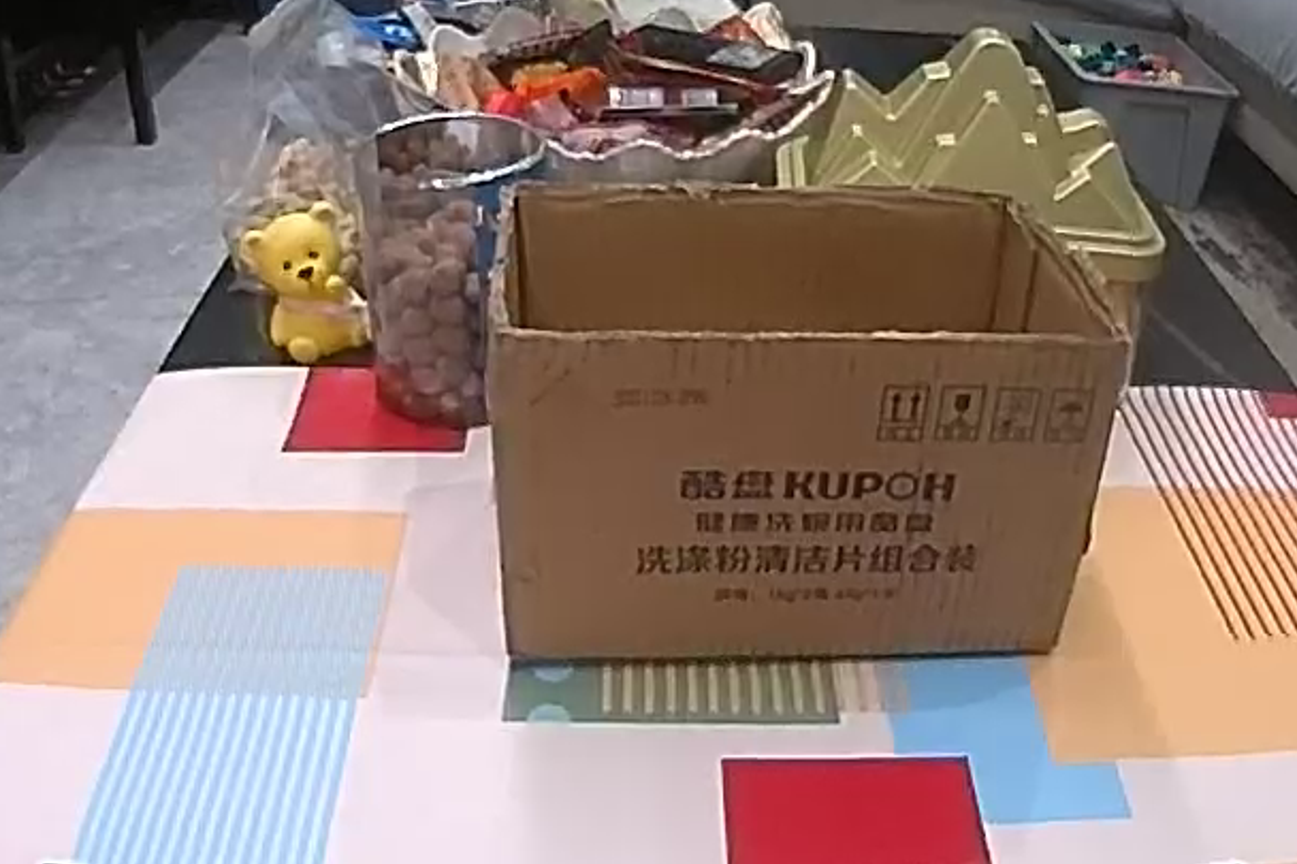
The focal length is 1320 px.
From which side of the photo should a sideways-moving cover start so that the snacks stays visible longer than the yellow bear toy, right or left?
left

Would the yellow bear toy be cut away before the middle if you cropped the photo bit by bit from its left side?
yes

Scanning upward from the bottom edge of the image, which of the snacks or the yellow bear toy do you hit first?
the yellow bear toy

